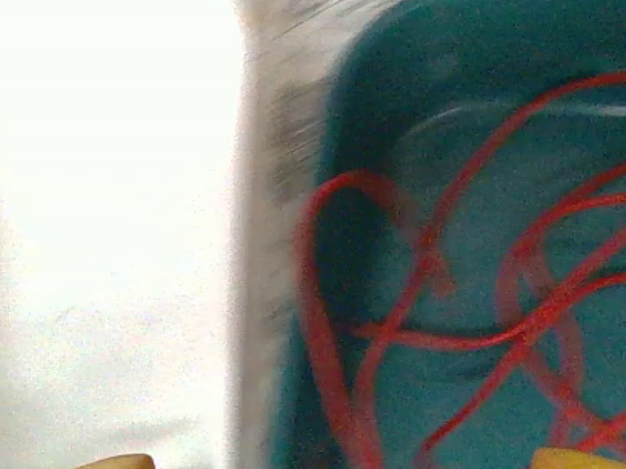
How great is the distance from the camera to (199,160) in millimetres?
279

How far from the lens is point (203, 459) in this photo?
0.803 feet

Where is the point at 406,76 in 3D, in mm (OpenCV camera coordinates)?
(35, -59, 224)

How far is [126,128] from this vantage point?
11.59 inches

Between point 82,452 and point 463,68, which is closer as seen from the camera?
point 463,68

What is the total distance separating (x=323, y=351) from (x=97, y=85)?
0.629 feet

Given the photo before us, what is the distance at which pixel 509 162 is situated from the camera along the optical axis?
0.241 metres

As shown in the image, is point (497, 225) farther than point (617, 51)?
Yes

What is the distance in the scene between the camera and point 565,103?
23.9 cm

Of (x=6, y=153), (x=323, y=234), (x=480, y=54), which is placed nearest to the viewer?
(x=323, y=234)

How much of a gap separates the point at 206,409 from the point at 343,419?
6.2 cm

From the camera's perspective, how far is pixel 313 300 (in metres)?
0.189

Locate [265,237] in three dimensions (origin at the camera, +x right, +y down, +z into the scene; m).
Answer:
(-0.021, 0.002, 0.265)

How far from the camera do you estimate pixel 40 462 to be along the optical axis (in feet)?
0.866

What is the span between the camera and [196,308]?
262mm

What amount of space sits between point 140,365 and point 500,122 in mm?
185

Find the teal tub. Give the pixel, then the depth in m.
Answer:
(456, 54), 0.221 m

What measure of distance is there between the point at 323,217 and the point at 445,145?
8.3cm
